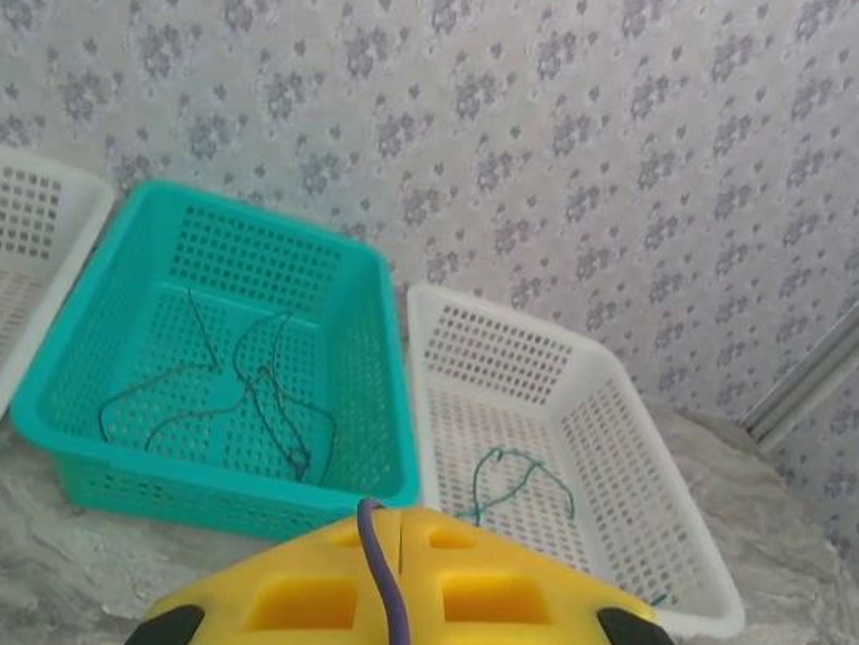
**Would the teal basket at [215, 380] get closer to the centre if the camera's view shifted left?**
yes

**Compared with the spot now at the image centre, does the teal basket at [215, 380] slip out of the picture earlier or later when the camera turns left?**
later

